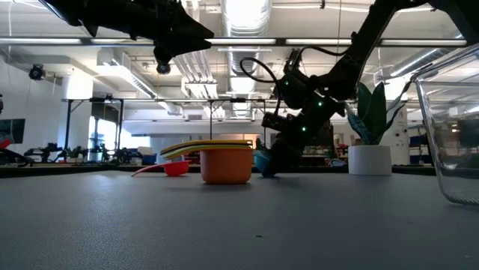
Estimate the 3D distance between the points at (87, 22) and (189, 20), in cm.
16.7
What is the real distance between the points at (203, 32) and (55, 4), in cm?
23.6
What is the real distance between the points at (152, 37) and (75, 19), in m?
0.135
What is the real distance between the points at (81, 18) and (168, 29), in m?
0.140
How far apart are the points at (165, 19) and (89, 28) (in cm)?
13.8
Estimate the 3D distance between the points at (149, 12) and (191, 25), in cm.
7.2
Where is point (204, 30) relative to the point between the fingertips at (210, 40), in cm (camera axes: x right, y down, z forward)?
-0.8, -1.0, -2.4
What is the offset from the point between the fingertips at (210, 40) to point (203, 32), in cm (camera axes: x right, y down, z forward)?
-1.1, -0.5, -2.6
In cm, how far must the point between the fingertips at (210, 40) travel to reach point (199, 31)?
3.4
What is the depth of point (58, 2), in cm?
38.9
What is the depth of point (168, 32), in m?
0.458
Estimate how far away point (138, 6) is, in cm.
41.7
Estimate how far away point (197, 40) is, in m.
0.480
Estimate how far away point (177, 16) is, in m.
0.411
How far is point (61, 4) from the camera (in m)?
0.393
